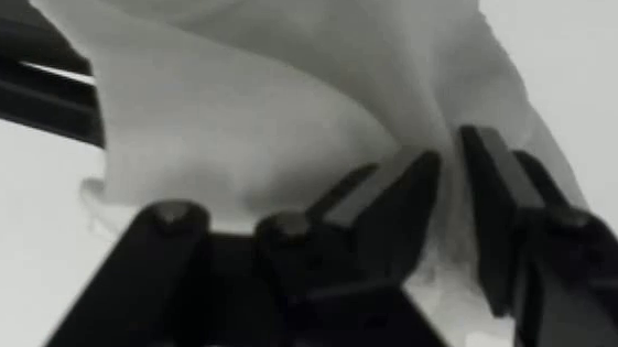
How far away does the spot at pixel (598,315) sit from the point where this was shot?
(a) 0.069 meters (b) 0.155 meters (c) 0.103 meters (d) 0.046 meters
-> (c)
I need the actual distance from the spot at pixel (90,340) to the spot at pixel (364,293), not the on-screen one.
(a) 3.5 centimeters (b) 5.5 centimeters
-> (a)
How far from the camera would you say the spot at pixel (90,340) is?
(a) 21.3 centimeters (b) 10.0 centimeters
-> (b)
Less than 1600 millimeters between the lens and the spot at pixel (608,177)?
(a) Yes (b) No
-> (a)
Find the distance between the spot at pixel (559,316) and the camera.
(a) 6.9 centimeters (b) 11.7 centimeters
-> (b)
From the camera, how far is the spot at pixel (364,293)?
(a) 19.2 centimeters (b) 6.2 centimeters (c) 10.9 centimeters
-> (c)
